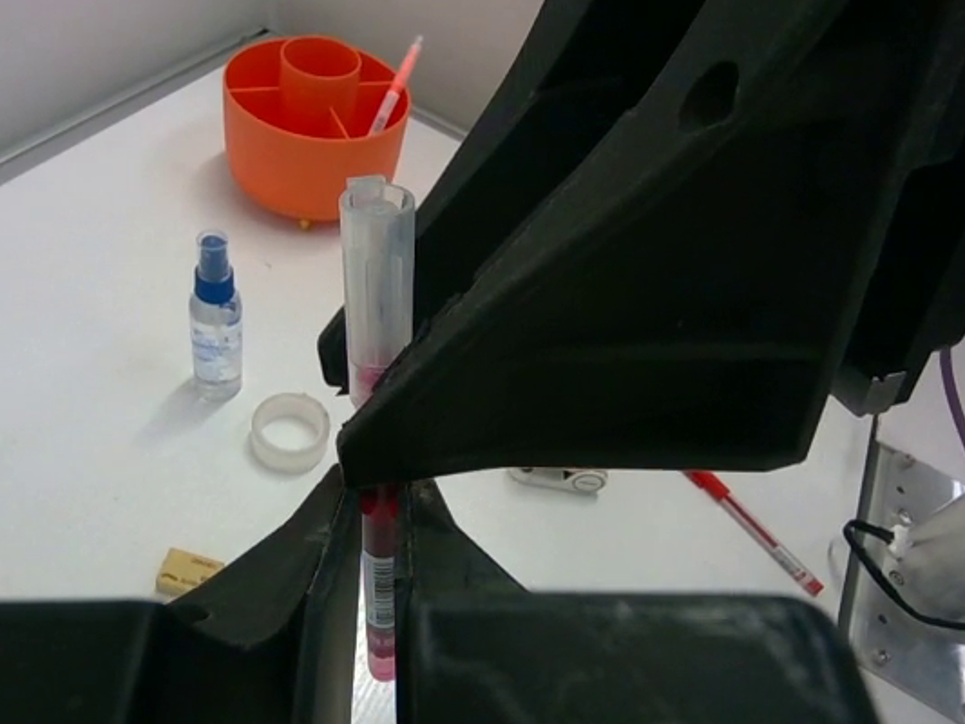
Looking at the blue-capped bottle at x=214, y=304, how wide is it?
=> About 30 millimeters
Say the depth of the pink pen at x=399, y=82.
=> About 573 millimeters
